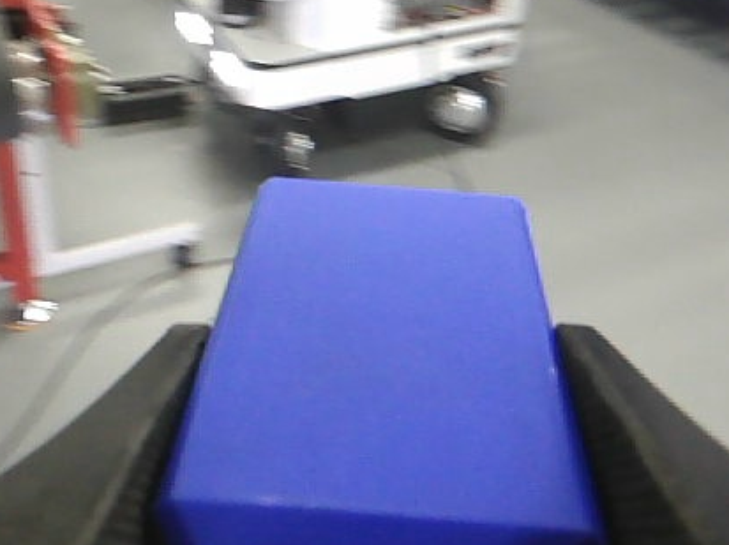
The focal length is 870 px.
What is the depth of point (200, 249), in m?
1.777
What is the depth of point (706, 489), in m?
0.080
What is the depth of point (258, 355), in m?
0.109
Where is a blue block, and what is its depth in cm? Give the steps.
Location: (380, 462)
Edges: (191, 401), (567, 401)
Apparent size = 567 - 191 = 376 px
Real size ≈ 4.4 cm
Distance from the camera = focal length · real size / apparent size = 870 · 4.4 / 376 = 10.2 cm
